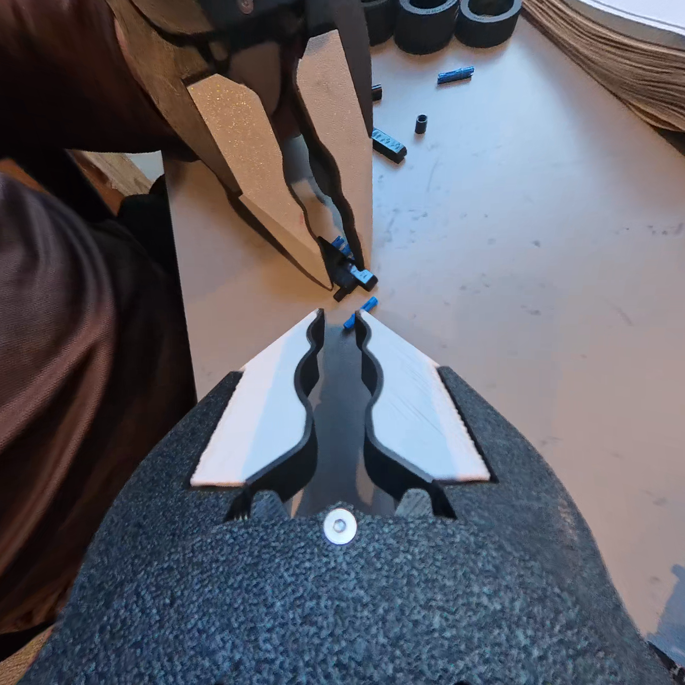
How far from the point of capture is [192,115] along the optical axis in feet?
0.38

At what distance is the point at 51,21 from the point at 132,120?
0.176ft

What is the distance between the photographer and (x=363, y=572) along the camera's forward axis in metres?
0.05

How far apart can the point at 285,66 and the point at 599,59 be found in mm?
204

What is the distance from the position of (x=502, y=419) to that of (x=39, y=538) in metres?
0.26

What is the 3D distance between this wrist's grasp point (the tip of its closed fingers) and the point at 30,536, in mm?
215

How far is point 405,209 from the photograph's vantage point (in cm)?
18.1

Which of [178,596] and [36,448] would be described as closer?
[178,596]

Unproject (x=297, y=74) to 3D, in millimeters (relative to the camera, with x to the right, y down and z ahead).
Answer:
(-19, -112, 120)

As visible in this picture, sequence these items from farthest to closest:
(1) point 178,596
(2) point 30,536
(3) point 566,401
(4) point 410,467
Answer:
1. (2) point 30,536
2. (3) point 566,401
3. (4) point 410,467
4. (1) point 178,596

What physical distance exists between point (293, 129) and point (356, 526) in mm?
205

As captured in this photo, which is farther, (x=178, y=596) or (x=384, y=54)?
(x=384, y=54)

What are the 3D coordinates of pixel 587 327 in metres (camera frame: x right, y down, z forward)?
(0.127, -0.008, 0.149)

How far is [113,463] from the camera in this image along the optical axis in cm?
19.6

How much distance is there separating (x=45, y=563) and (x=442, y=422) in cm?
27.0

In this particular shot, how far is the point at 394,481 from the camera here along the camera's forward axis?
7.1 centimetres

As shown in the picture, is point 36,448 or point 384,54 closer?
point 36,448

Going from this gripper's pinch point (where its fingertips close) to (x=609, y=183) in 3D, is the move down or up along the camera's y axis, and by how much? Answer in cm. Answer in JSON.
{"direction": "up", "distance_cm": 8.0}

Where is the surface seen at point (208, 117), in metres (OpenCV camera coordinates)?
(-0.054, -0.091, 0.116)

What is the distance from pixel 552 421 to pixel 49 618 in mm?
395

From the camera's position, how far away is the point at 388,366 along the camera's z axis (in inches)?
3.84

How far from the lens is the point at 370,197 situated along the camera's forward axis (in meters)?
0.15

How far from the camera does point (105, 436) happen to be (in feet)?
0.62

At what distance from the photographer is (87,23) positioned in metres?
0.17

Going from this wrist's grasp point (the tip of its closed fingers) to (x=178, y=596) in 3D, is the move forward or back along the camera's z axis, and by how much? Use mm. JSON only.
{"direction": "back", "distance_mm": 110}

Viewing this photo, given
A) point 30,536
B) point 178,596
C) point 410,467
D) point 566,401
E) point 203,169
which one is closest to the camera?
point 178,596

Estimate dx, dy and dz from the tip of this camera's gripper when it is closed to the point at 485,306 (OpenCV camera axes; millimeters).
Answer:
(79, -6, 6)
